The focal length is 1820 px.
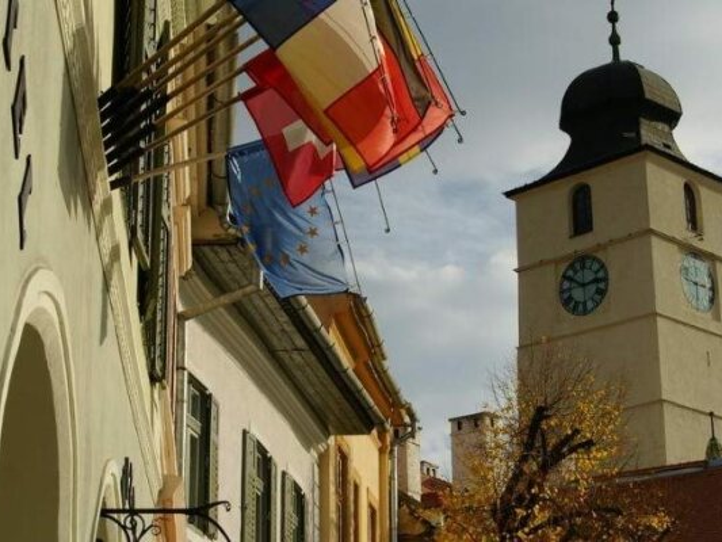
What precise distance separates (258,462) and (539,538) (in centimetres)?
1220

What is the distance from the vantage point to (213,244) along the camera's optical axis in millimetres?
13969

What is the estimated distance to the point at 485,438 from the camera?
3460 centimetres

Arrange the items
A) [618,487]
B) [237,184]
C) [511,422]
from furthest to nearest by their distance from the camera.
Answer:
[618,487] → [511,422] → [237,184]

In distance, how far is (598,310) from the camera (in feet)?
247

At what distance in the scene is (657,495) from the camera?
4351cm

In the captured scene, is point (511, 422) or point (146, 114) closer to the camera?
point (146, 114)

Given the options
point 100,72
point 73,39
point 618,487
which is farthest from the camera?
point 618,487

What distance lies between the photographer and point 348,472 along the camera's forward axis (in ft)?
71.6

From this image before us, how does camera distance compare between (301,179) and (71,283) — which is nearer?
(71,283)

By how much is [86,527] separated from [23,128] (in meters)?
2.52

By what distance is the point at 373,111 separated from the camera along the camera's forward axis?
6.35 meters

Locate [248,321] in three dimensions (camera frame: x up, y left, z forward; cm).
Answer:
(-44, 98, 1585)

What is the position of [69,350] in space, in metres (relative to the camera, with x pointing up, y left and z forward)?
(-0.26, 0.94, 5.89)

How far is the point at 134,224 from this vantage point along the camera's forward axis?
8197 millimetres

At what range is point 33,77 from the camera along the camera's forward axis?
501 cm

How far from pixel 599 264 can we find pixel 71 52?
7119 centimetres

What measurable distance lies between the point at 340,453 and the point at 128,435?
12.8 meters

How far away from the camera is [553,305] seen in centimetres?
7700

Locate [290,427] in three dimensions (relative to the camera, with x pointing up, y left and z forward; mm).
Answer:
(-1574, 709, 18335)

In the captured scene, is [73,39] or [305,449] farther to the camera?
[305,449]

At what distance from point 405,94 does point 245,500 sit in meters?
8.87

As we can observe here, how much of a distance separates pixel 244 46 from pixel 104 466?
2.07 metres
